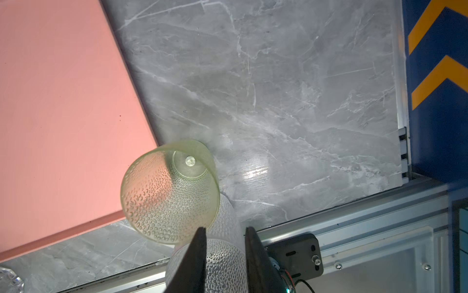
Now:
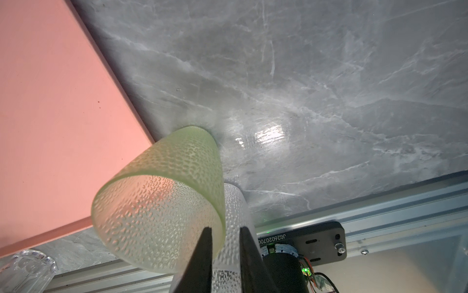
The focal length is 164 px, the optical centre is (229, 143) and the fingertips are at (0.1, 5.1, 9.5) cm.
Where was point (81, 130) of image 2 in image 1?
[99, 138]
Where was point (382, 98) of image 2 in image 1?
[331, 127]
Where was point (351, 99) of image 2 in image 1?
[310, 127]
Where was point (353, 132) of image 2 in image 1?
[315, 151]
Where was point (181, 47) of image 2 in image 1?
[191, 82]
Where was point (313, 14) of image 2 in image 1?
[280, 70]
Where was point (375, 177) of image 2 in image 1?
[336, 190]
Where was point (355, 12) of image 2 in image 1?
[306, 71]
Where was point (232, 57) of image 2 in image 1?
[226, 91]
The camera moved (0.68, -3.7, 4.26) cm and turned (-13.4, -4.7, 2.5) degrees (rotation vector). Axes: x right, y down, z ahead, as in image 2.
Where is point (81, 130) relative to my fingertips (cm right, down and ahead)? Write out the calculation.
In image 1: (99, 138)
Lens distortion: small
Without the rotation = (99, 138) rotated by (13.4, 4.7, -2.5) degrees = (115, 105)
Shift in x = 115 - 81 = 34 px
Pixels from centre = 115 - 229 = -114 px
Depth = (focal length × move right - pixels from centre × move ahead) / shift = (164 × 0.68 - (-114) × 4.26) / 34 = (111.52 - (-485.64)) / 34 = 597.16 / 34 = 17.6 cm
Right of the camera = (x - centre x) × depth / focal length = (81 - 229) × 17.6 / 164 = -15.9 cm
Down from the camera = (y - centre y) × depth / focal length = (130 - 143) × 17.6 / 164 = -1.4 cm
From the fingertips = (right, down, depth) - fingertips = (-15.9, -1.4, 17.6) - (0.1, 5.1, 9.5) = (-16.0, -6.5, 8.1) cm
Between the fingers? no
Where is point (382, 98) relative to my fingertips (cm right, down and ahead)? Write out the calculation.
In image 1: (331, 127)
Lens distortion: small
Without the rotation = (331, 127) rotated by (13.4, 4.7, -2.5) degrees = (356, 79)
Shift in x = 356 - 382 = -26 px
Pixels from centre = 356 - 229 = 127 px
Depth = (focal length × move right - pixels from centre × move ahead) / shift = (164 × 0.68 - 127 × 4.26) / (-26) = (111.52 - 541.02) / (-26) = -429.5 / (-26) = 16.5 cm
Right of the camera ≈ 15.5 cm
Down from the camera ≈ -4.2 cm
From the fingertips = (right, down, depth) - fingertips = (15.5, -4.2, 16.5) - (0.1, 5.1, 9.5) = (15.4, -9.3, 7.0) cm
Between the fingers? no
